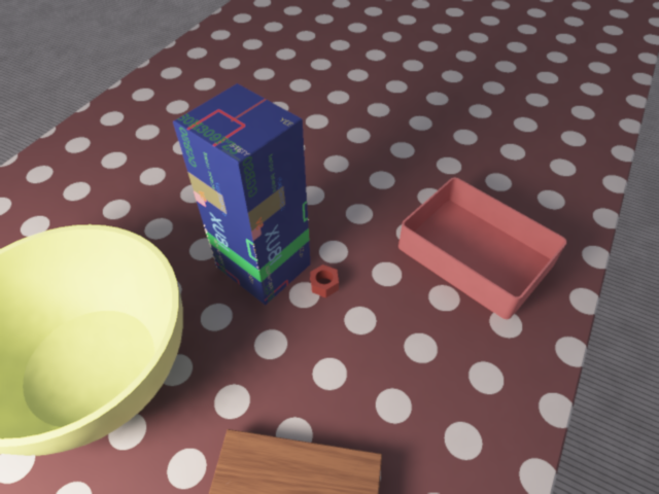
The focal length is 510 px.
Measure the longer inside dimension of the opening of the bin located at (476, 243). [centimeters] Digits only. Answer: 13
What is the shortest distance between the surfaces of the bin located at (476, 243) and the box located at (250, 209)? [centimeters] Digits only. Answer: 9
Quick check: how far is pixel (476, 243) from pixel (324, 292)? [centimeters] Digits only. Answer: 17
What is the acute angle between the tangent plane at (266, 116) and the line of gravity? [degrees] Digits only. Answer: 90
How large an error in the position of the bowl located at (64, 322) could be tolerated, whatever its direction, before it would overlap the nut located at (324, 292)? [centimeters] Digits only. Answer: 12
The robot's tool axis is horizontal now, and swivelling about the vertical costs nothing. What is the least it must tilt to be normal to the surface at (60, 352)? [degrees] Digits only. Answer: 90
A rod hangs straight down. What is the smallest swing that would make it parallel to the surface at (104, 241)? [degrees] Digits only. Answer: 5
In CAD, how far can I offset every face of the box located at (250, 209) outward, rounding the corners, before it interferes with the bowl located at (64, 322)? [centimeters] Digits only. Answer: 5
